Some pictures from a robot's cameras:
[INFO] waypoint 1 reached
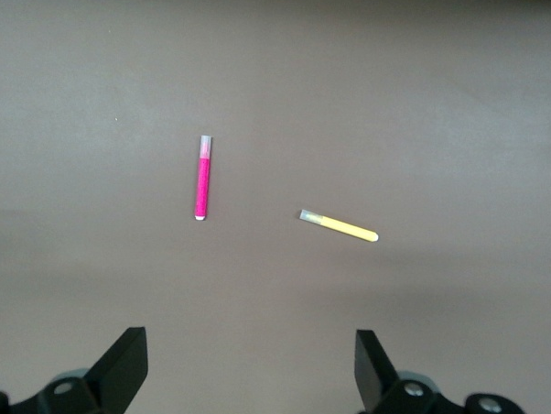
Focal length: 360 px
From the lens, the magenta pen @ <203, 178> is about 56.0 cm away.
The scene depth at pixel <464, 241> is 58.8 cm.
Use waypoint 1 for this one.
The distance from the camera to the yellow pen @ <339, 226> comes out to 57.6 cm.
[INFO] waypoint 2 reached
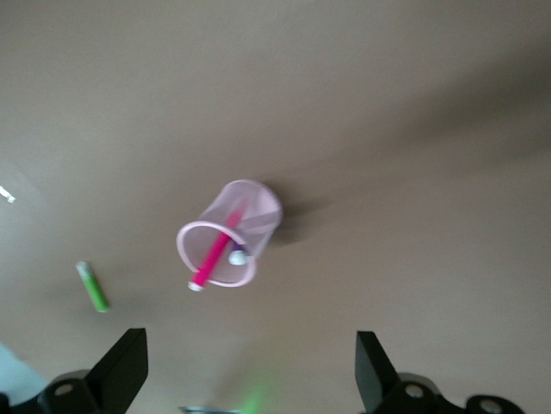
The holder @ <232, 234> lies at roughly 34.7 cm from the camera.
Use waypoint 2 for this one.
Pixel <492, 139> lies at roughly 31.7 cm from the camera.
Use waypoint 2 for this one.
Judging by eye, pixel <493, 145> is 32.0 cm from the camera.
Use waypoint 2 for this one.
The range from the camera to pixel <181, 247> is 39.7 cm.
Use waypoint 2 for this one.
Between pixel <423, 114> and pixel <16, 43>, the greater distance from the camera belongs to pixel <16, 43>.
